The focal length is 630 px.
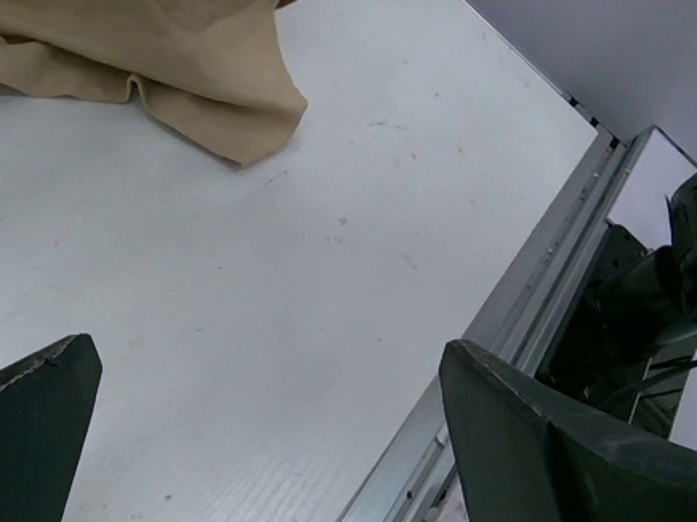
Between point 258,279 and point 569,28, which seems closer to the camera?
point 258,279

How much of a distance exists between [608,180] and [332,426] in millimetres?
414

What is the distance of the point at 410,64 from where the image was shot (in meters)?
0.535

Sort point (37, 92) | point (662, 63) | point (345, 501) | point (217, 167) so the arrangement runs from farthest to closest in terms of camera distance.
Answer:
1. point (662, 63)
2. point (217, 167)
3. point (37, 92)
4. point (345, 501)

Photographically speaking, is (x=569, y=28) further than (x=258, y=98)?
Yes

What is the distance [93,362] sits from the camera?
0.148 m

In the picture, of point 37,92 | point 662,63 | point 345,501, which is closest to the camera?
point 345,501

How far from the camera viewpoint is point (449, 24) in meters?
0.601

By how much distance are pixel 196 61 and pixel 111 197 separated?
10.3cm

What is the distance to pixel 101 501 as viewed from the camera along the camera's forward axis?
10.15 inches

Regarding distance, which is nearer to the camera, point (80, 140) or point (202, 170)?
point (80, 140)

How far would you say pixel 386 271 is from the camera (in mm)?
408

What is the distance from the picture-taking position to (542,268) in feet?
1.618

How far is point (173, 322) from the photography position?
0.316 metres

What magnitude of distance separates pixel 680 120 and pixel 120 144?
0.574m

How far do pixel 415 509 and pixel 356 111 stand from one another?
0.918 ft

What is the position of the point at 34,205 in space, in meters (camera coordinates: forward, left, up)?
(0.308, 0.160, 0.028)

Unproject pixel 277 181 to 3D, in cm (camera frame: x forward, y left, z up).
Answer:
(39.8, 4.5, 5.0)

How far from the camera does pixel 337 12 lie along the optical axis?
1.707 ft

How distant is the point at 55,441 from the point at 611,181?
0.596 meters

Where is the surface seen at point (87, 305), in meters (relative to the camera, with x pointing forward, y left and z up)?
(0.297, 0.128, -0.021)

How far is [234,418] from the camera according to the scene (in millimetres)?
307

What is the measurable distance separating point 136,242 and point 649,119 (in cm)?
57.2
